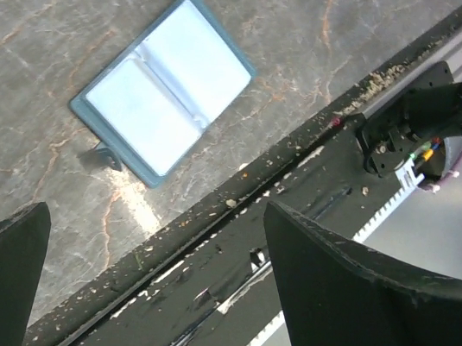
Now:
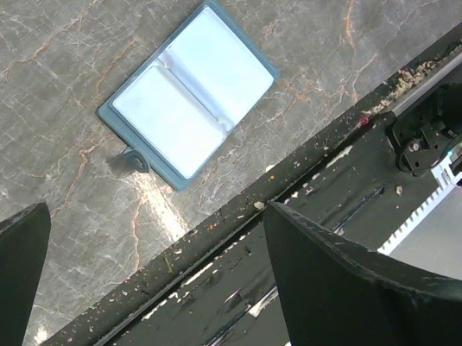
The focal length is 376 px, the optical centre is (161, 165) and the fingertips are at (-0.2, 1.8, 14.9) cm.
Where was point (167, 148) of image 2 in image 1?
[141, 145]
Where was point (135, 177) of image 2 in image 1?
[107, 173]
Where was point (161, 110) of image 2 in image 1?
[136, 106]
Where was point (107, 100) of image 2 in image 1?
[80, 92]
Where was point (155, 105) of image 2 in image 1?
[130, 100]
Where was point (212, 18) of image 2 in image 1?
[192, 11]
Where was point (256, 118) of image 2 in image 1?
[231, 116]
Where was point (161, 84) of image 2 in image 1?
[138, 77]
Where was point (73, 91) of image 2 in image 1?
[45, 82]
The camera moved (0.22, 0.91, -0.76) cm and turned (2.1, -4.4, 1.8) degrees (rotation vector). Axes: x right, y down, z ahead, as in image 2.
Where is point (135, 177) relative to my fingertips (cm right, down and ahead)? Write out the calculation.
In image 1: (107, 173)
Lens distortion: small
Corrected for the turn = (107, 173) rotated by (-2.1, 4.4, -1.8) degrees = (137, 188)
Parallax in y = 188 - 177 = 11 px
Pixels from centre = 188 - 165 = 23 px
Depth = (focal length * move down - pixels from centre * move ahead) / parallax = (376 * 0.91 - 23 * (-0.76)) / 11 = (342.16 - (-17.48)) / 11 = 359.64 / 11 = 32.7 cm
Right of the camera = (x - centre x) * depth / focal length = (135 - 161) * 32.7 / 376 = -2.3 cm
Down from the camera = (y - centre y) * depth / focal length = (177 - 165) * 32.7 / 376 = 1.0 cm
From the fingertips = (right, down, depth) - fingertips = (-2.3, 1.0, 32.7) - (-0.2, 1.8, 14.9) = (-2.1, -0.8, 17.8) cm
Between the fingers? no
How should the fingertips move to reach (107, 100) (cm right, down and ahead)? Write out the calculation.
In image 1: (80, 92)
Lens distortion: small
Corrected for the turn = (80, 92) rotated by (-2.1, 4.4, -1.8) degrees = (108, 109)
Parallax in y = 109 - 100 = 9 px, too small to triangulate
Depth by eye ≈ 32.0 cm
Right of the camera = (x - centre x) * depth / focal length = (107 - 161) * 32.0 / 376 = -4.6 cm
Down from the camera = (y - centre y) * depth / focal length = (100 - 165) * 32.0 / 376 = -5.5 cm
From the fingertips = (right, down, depth) - fingertips = (-4.6, -5.5, 32.0) - (-0.2, 1.8, 14.9) = (-4.4, -7.3, 17.1) cm
Between the fingers? no
